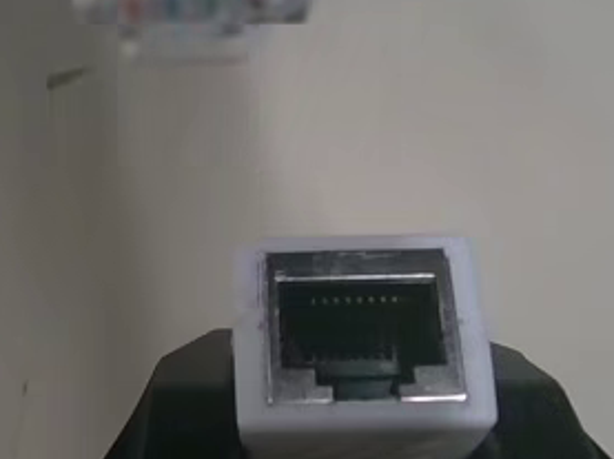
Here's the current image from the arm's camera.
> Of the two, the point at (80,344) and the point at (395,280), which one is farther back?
the point at (80,344)
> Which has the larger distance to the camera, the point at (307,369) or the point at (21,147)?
the point at (21,147)
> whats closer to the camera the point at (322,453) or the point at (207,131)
the point at (322,453)
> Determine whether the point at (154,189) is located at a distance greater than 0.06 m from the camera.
yes
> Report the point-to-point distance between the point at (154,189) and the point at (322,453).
~0.056 m
